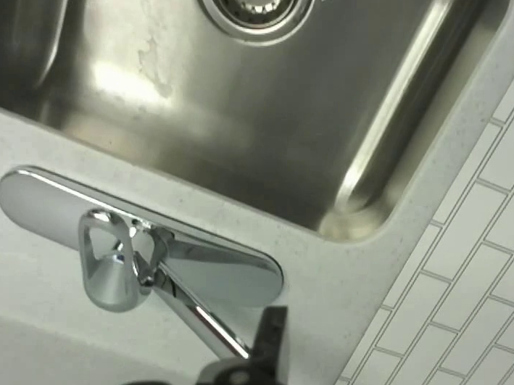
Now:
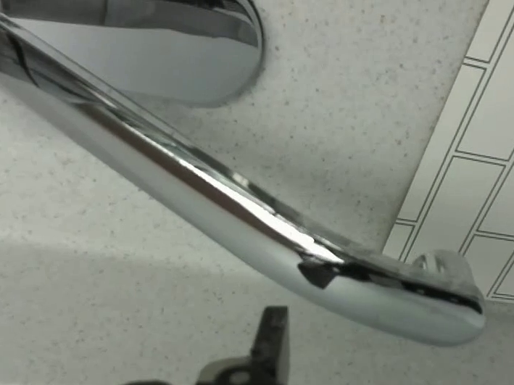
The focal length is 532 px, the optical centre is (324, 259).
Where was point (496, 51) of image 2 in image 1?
[398, 304]
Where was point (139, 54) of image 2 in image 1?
[222, 280]
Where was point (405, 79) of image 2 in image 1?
[352, 309]
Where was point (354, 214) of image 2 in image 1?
[317, 370]
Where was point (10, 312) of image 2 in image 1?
out of view
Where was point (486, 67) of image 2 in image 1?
[393, 310]
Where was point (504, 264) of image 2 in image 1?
out of view
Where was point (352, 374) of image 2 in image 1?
out of view
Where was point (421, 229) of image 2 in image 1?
out of view
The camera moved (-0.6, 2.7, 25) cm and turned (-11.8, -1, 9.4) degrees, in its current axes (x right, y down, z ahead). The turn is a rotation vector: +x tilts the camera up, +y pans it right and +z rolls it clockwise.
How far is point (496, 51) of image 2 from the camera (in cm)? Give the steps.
Match in image 1: (398, 304)
Lens distortion: small
With the camera's turn undone = (398, 304) rotated by (11.8, 1, -9.4) degrees = (405, 181)
Disparity in y = 181 - 51 = 130 px
Pixels from centre = 181 - 259 = -78 px
Depth = (focal length * move down - pixels from centre * move ahead) / disparity = (532 * 2.7 - (-78) * 25) / 130 = (1436.4 - (-1950)) / 130 = 3386.4 / 130 = 26.0 cm
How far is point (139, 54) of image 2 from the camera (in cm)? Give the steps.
Match in image 1: (222, 280)
Lens distortion: small
With the camera's turn undone = (222, 280) rotated by (11.8, 1, -9.4) degrees = (226, 186)
Disparity in y = 186 - 54 = 132 px
Pixels from centre = 186 - 259 = -73 px
Depth = (focal length * move down - pixels from centre * move ahead) / disparity = (532 * 2.7 - (-73) * 25) / 132 = (1436.4 - (-1825)) / 132 = 3261.4 / 132 = 24.7 cm
